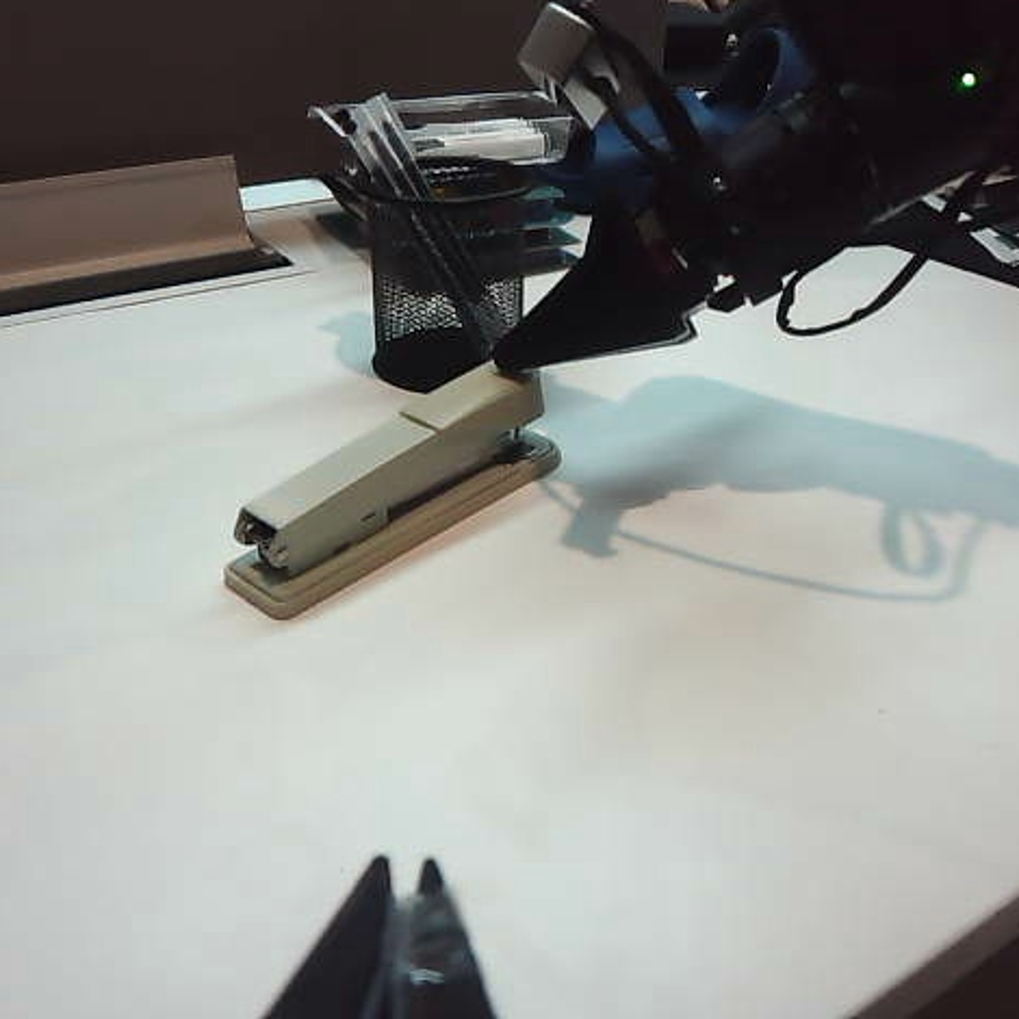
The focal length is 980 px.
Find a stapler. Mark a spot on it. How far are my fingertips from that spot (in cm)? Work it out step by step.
Where the fingertips would meet: pixel (401, 895), depth ≈ 9.5 cm
Stapler: pixel (452, 454), depth ≈ 39.8 cm
Ahead = object depth - fingertip depth = 39.8 - 9.5 = 30.3 cm
Right of the fingertips ≈ -0.9 cm
Down from the fingertips ≈ -5.7 cm
Total distance = sqrt(ahead^2 + right^2 + down^2) = sqrt(30.3^2 + (-0.9)^2 + (-5.7)^2) = 30.8 cm
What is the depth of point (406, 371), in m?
0.513
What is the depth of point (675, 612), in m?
0.353
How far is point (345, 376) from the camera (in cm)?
52.6
